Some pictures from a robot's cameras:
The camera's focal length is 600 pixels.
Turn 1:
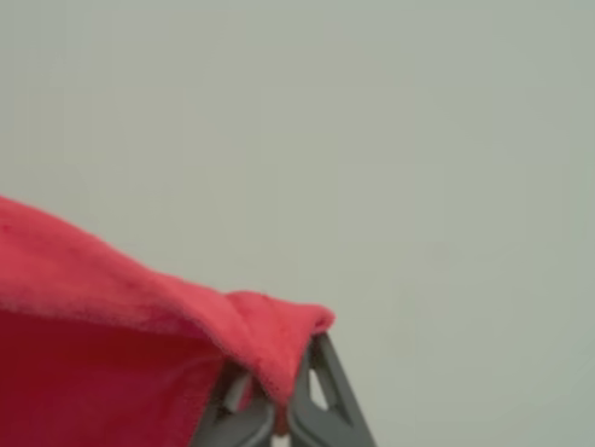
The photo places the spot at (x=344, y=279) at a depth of 0.47 m.
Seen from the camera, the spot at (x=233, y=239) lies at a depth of 0.45 m.
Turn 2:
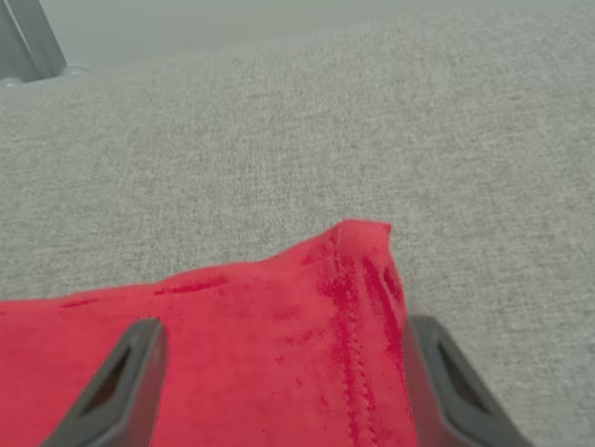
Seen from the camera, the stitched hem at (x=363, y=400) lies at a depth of 0.13 m.
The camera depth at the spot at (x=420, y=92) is 0.23 m.
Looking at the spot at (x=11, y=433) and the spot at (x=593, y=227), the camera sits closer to the spot at (x=11, y=433).
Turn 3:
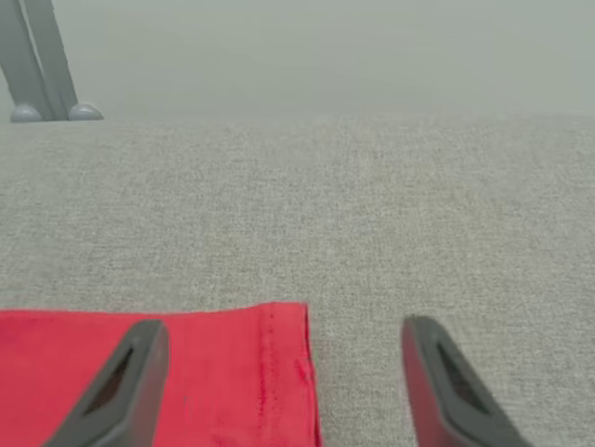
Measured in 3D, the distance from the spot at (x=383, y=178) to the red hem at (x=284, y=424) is 0.19 m.
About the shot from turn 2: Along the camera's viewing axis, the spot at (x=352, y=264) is 0.16 m out.
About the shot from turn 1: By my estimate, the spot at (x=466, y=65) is 0.44 m from the camera.
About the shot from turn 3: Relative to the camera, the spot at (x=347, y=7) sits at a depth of 0.63 m.
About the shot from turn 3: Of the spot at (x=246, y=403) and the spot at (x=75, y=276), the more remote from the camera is the spot at (x=75, y=276).
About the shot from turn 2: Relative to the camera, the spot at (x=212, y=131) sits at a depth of 0.23 m.
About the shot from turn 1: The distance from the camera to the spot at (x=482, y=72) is 0.45 m.
